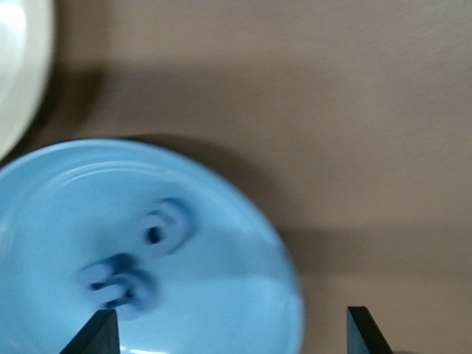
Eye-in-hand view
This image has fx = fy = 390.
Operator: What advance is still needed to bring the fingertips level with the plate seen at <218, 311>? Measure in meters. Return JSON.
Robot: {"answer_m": 0.06}
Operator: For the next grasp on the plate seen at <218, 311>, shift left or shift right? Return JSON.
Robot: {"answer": "left"}
